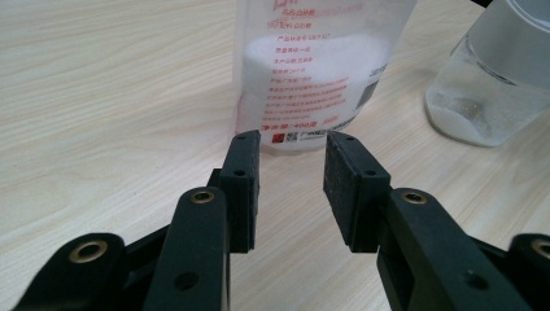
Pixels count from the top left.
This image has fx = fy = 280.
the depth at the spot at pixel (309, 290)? 0.158 metres
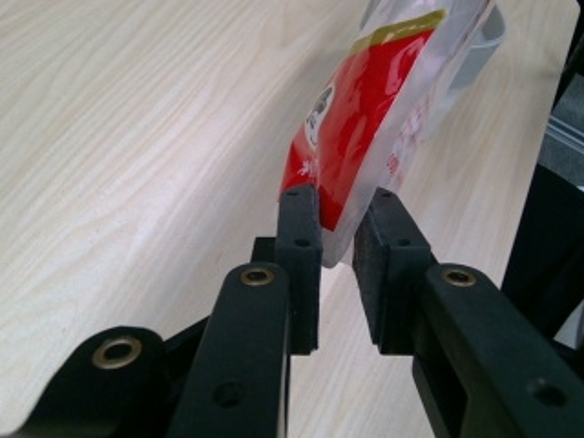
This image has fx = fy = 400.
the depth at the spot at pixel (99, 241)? 0.251 metres
